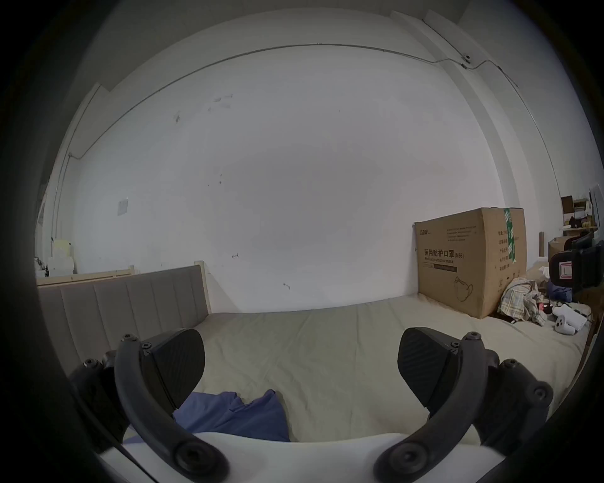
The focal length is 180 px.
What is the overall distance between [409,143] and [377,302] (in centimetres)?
122.7

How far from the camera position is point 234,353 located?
59.3 cm

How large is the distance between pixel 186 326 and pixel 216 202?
2.788ft

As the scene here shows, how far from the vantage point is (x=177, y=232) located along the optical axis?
3.868 ft

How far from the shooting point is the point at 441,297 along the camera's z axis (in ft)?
2.67

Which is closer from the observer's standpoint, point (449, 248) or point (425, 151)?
point (449, 248)

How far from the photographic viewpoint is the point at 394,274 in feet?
3.63

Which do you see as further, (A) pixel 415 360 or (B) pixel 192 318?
(B) pixel 192 318

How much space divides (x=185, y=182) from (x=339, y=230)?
125.6cm

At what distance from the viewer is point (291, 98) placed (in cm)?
117.0

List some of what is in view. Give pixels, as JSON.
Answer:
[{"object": "shirt", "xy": [235, 419]}]

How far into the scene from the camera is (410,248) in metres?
1.10

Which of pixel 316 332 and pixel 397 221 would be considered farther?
pixel 397 221

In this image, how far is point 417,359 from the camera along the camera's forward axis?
0.06 m

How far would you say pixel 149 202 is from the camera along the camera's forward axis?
1.20 meters

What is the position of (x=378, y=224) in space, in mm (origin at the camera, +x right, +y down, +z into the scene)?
(507, -117, 1118)

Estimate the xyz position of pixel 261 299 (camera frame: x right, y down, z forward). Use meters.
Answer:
(-0.274, 0.387, 1.138)

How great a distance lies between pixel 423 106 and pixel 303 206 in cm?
153.5
